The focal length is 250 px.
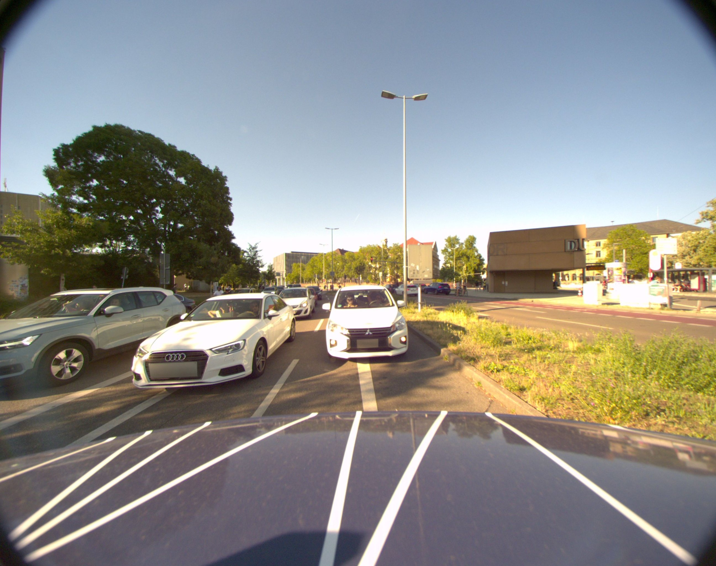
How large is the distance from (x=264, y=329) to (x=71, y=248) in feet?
35.0

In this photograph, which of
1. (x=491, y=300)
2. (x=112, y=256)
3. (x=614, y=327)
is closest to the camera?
(x=614, y=327)

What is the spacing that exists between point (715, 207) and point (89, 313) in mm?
88721

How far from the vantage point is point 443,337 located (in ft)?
22.8

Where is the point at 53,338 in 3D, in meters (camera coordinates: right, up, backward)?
(-5.06, -0.87, -4.16)

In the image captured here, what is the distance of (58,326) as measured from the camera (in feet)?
14.7

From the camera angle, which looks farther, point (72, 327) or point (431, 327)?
point (431, 327)

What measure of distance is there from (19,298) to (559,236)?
42764 millimetres

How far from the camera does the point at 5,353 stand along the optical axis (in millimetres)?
3779

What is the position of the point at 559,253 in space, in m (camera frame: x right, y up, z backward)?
(22.12, 3.51, -27.76)

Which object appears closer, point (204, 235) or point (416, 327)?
point (416, 327)

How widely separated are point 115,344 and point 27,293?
1500 cm

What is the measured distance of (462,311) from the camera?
10583 millimetres

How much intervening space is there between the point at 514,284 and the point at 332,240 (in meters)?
30.9

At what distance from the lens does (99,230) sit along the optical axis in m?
10.5

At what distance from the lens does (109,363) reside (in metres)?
5.15

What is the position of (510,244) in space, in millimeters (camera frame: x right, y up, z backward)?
(17862, 4919, -29777)

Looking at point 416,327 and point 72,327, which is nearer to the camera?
point 72,327

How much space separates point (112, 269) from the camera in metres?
33.5

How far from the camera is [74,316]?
5.55m

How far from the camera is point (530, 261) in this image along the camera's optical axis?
1141 inches

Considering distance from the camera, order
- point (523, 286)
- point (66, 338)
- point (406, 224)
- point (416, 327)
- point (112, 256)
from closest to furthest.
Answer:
point (66, 338)
point (416, 327)
point (406, 224)
point (523, 286)
point (112, 256)

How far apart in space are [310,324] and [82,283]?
33812mm
